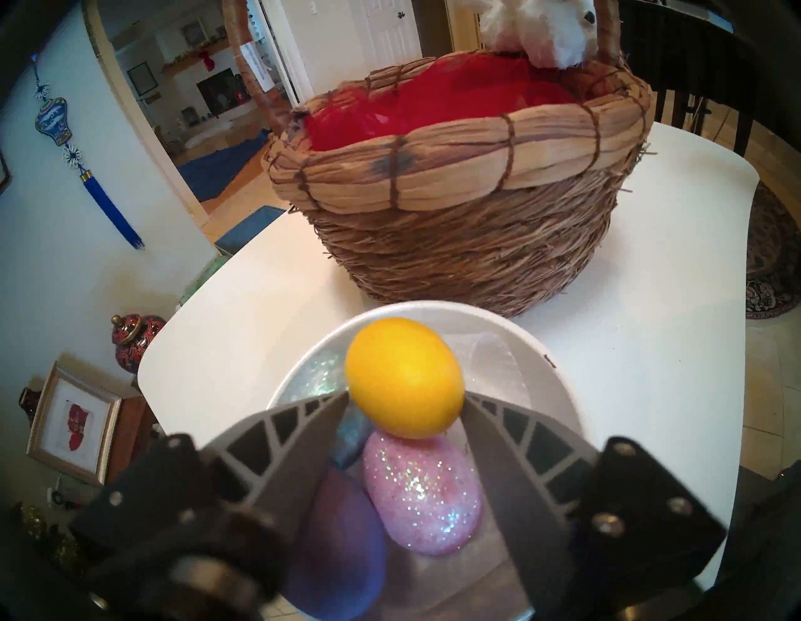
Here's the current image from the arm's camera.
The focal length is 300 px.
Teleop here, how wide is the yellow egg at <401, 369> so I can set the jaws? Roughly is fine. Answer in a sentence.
The width across the yellow egg at <401, 369> works out to 5cm.
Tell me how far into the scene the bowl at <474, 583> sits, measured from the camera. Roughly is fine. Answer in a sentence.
The distance between the lens and the bowl at <474, 583> is 9cm.
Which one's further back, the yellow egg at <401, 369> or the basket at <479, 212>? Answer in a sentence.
In terms of distance to the camera, between the yellow egg at <401, 369> and the basket at <479, 212> the larger belongs to the basket.
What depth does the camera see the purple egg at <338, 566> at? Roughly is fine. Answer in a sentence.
The estimated depth of the purple egg at <338, 566> from the camera is 8cm.
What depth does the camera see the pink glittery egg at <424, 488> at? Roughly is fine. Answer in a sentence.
From the lens, the pink glittery egg at <424, 488> is about 10cm away.
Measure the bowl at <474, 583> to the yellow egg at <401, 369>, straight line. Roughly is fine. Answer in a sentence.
The straight-line distance between the bowl at <474, 583> and the yellow egg at <401, 369> is 8cm.
